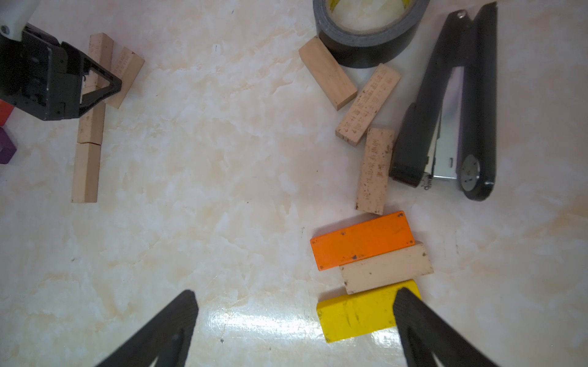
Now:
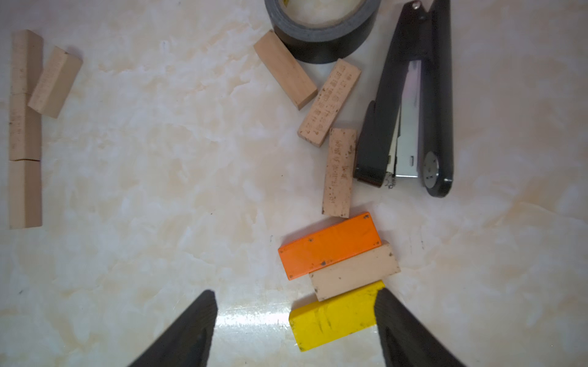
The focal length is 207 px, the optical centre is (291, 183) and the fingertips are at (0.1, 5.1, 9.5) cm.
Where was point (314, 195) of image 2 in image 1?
[348, 191]
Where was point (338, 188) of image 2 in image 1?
[373, 185]
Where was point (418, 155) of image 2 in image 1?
[457, 157]
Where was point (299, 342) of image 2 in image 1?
[325, 332]
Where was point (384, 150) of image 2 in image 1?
[423, 150]
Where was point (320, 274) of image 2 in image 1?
[350, 267]
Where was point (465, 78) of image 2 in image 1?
[508, 85]
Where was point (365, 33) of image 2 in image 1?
[406, 41]
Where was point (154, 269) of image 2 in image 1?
[191, 250]
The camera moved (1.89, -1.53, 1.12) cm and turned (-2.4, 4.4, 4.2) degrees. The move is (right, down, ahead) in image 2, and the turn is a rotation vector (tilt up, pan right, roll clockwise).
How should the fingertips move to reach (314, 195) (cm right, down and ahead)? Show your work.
In image 1: (348, 191)
Lens distortion: small
Corrected for the turn = (348, 191) rotated by (2.4, -4.4, -4.2) degrees = (331, 179)
Parallax in x = 331 - 314 = 17 px
Pixels from centre = 331 - 291 = 40 px
Depth = (focal length × move right - pixels from centre × move ahead) / parallax = (207 × 1.89 - 40 × 1.12) / 17 = (391.23 - 44.8) / 17 = 346.43 / 17 = 20.4 cm
Right of the camera = (x - centre x) × depth / focal length = (314 - 291) × 20.4 / 207 = 2.3 cm
Down from the camera = (y - centre y) × depth / focal length = (195 - 183) × 20.4 / 207 = 1.2 cm
Offset = (right, down, depth) - fingertips = (2.3, 1.2, 20.4) - (0.1, 5.1, 9.5) = (2.2, -3.9, 10.9) cm
Between the fingers? no
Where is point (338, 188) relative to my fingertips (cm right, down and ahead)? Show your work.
In image 1: (373, 185)
Lens distortion: small
Corrected for the turn = (373, 185) rotated by (2.4, -4.4, -4.2) degrees = (355, 171)
Parallax in x = 355 - 338 = 17 px
Pixels from centre = 355 - 291 = 64 px
Depth = (focal length × move right - pixels from centre × move ahead) / parallax = (207 × 1.89 - 64 × 1.12) / 17 = (391.23 - 71.68) / 17 = 319.55 / 17 = 18.8 cm
Right of the camera = (x - centre x) × depth / focal length = (338 - 291) × 18.8 / 207 = 4.3 cm
Down from the camera = (y - centre y) × depth / focal length = (188 - 183) × 18.8 / 207 = 0.5 cm
Offset = (right, down, depth) - fingertips = (4.3, 0.5, 18.8) - (0.1, 5.1, 9.5) = (4.2, -4.6, 9.3) cm
Between the fingers? no
